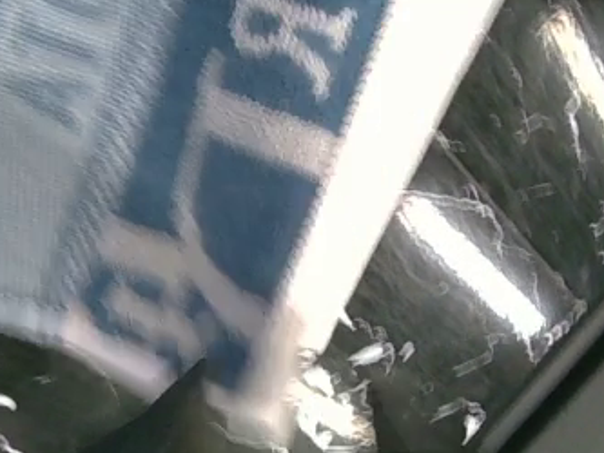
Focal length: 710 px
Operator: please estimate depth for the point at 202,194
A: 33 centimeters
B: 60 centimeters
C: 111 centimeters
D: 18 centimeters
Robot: D
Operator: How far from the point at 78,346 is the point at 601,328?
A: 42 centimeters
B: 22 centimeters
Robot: B
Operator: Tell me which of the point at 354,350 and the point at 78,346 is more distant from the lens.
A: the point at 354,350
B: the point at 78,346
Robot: A
